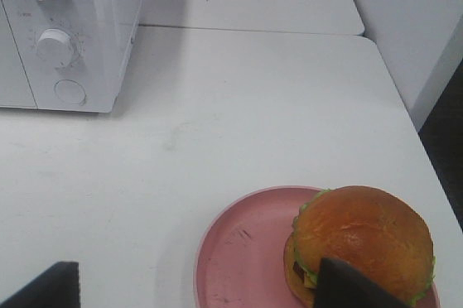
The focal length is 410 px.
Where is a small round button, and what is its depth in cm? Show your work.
Location: (69, 91)
Edges: (55, 91), (84, 91)
Size in pixels = 84 − 55 = 29 px
True size ≈ 3.6 cm
Distance = focal length × true size ÷ size in pixels = 410 × 3.6 ÷ 29 = 50.9 cm
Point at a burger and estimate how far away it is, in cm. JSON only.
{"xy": [359, 225], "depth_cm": 28.9}
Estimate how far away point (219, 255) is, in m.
0.390
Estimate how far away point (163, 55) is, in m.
0.631
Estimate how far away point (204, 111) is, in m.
0.550
